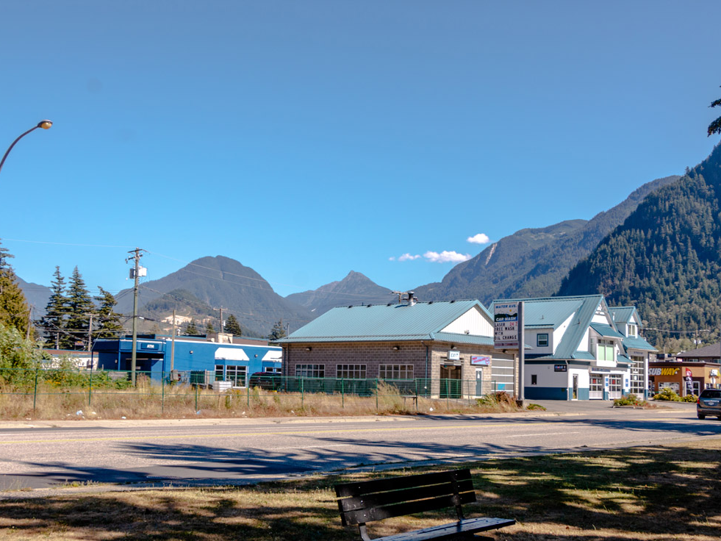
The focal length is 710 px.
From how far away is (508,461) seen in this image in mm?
13322

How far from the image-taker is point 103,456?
13.7 m

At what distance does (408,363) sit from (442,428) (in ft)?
69.7

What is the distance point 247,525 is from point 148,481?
4.07 metres

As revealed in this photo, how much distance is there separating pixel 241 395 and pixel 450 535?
84.0ft

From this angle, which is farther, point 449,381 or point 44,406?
point 449,381

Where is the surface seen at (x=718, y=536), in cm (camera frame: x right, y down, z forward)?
(360, 268, 718)

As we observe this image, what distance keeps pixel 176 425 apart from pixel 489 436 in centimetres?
1042

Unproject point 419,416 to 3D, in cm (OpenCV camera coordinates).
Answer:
(269, 668, 3252)

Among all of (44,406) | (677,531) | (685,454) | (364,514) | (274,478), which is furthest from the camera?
(44,406)

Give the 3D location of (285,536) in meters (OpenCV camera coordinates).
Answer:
(-0.70, 2.50, 6.66)

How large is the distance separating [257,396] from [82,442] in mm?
14832

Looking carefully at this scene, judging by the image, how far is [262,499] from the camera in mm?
8396

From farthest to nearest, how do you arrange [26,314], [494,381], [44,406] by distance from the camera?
[26,314] → [494,381] → [44,406]

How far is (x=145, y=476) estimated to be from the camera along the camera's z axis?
11.1 metres

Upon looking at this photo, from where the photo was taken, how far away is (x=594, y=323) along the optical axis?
207ft

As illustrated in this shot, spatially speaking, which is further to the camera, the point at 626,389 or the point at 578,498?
the point at 626,389

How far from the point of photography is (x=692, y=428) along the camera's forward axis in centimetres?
2845

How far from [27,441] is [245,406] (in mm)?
14400

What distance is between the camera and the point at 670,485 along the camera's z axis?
10368mm

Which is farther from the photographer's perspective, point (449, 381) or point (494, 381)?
point (494, 381)

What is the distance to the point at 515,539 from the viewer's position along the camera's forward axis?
6.75 meters

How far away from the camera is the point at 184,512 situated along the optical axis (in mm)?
7499
